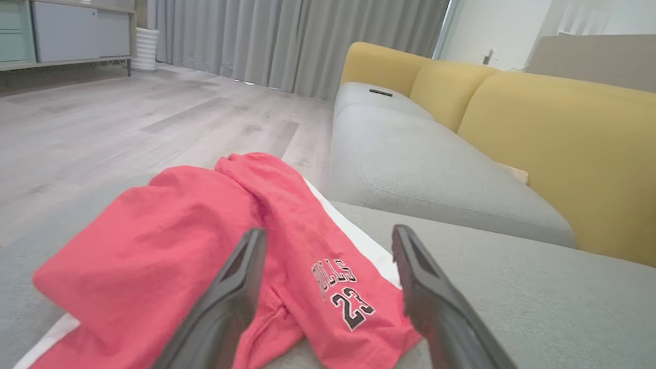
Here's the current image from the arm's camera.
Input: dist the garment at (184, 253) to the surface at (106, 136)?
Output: 155.7 cm
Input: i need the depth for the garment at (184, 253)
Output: 22.4 cm
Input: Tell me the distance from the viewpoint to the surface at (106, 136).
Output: 145.4 cm
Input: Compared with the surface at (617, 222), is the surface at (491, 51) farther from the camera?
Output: yes
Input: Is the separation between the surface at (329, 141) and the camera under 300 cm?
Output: yes
